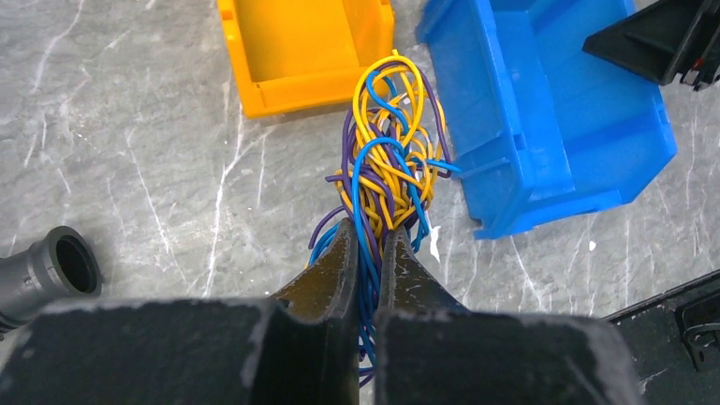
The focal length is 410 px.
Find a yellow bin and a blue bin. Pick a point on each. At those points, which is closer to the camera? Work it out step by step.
Yellow bin: at (304, 7), depth ≈ 36.6 cm
Blue bin: at (561, 132), depth ≈ 42.8 cm
Comparison: 36.6 < 42.8
Answer: yellow bin
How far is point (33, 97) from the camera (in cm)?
29.4
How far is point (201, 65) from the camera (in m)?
0.333
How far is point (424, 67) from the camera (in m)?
0.395
